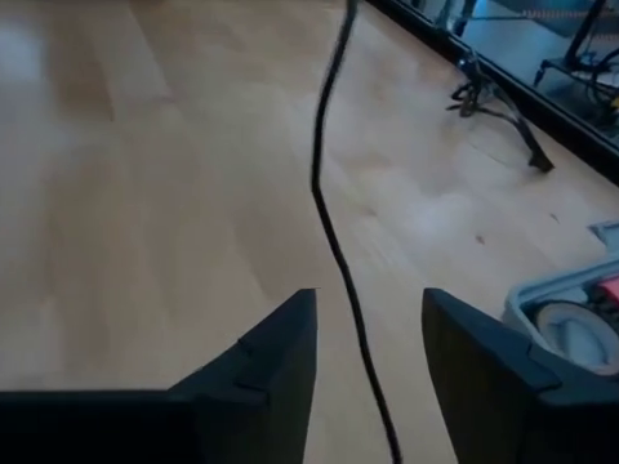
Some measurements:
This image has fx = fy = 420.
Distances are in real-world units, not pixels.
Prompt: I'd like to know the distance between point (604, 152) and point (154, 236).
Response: Around 341 millimeters

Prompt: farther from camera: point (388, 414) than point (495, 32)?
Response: No

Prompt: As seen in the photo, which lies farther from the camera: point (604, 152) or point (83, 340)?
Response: Point (604, 152)

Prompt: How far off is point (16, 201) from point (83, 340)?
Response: Around 99 millimeters

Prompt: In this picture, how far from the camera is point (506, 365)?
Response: Around 64 millimeters

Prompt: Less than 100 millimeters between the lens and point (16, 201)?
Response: No

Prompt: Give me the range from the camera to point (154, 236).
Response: Around 222 millimeters

